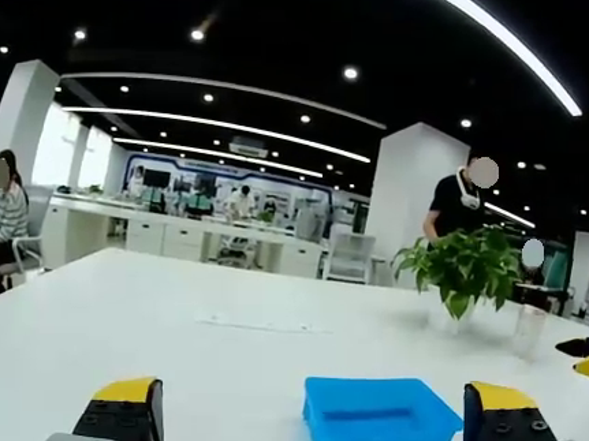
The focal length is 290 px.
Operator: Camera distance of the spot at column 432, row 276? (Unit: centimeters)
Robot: The camera is 73.3 centimeters from the spot at column 432, row 276.
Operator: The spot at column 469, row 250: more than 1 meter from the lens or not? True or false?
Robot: false
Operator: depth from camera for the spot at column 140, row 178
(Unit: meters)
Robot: That's 5.241 meters.
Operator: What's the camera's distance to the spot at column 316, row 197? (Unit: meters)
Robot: I'd say 5.498 meters.
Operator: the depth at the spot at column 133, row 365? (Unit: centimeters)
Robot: Its depth is about 32.6 centimeters.
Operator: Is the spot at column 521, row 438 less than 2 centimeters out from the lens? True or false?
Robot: false
